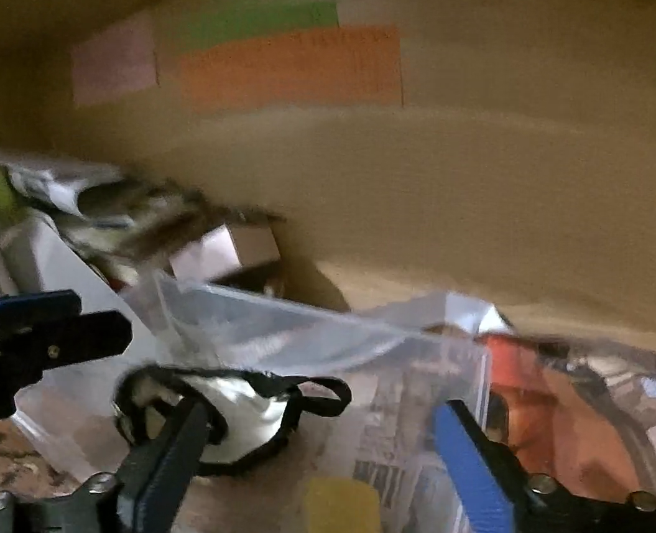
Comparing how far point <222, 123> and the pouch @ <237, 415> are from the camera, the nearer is the pouch @ <237, 415>.
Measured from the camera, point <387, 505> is 190 millimeters away.
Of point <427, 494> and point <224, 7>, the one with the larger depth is point <224, 7>.
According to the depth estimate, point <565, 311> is 285 millimeters from the camera.
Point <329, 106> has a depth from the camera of 286 millimeters.
